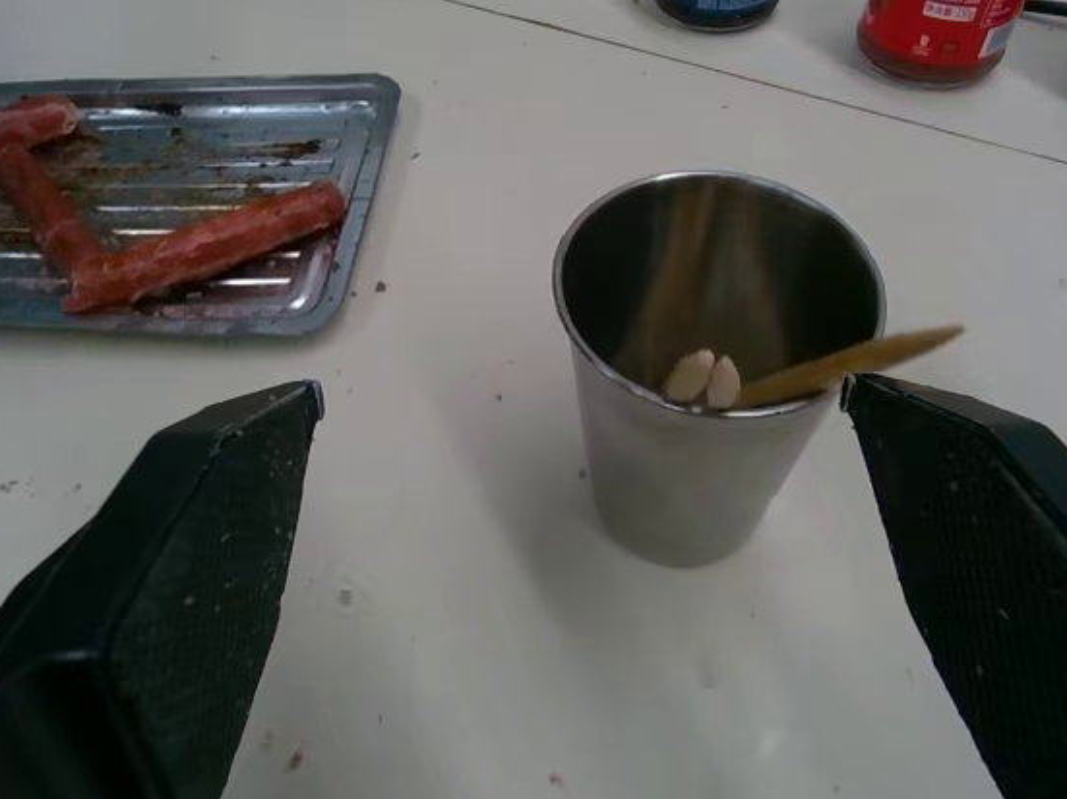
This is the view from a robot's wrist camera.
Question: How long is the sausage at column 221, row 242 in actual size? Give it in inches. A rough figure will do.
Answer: 4 in

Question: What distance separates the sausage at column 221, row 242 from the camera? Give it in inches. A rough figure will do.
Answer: 10 in

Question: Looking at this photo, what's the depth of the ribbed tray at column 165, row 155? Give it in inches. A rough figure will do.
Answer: 12 in

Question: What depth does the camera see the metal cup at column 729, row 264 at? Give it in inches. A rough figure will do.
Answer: 7 in

